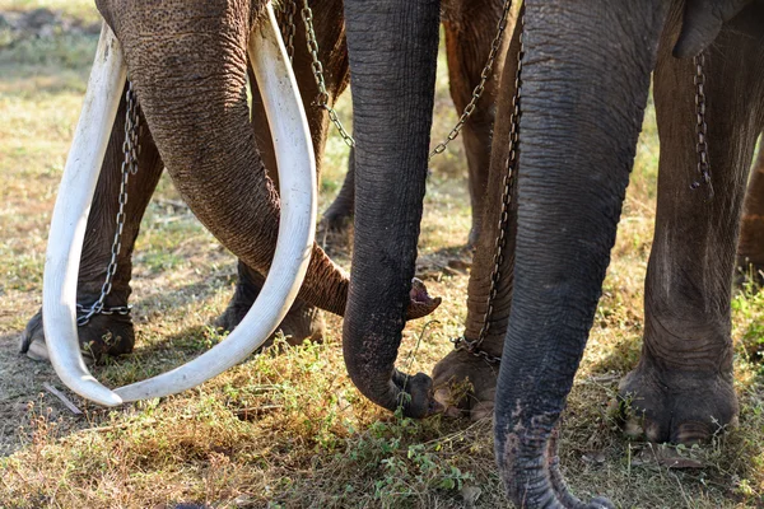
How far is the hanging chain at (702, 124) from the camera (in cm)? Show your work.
Edge pixels: (700, 52), (709, 196)
Real span ≈ 38.3 cm
Span in the image = √((709 − 700)² + (196 − 52)²) = 144 px
Focal length ≈ 1060 px
Depth = focal length × real span ÷ span in the image = 1060 × 38.3 ÷ 144 = 281.9 cm
